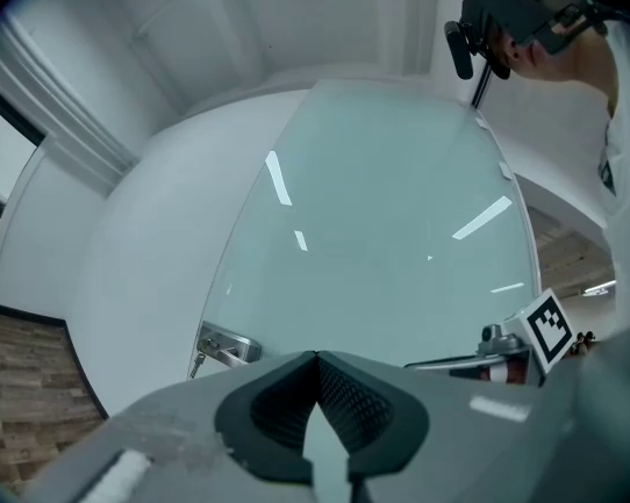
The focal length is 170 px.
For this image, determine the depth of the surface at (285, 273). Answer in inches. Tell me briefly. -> It's roughly 15.7 inches from the lens.
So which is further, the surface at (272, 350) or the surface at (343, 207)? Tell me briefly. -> The surface at (343, 207), it's more distant.
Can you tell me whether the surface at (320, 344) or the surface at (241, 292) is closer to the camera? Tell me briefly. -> Pretty sure it's the surface at (320, 344).
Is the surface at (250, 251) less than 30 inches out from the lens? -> yep
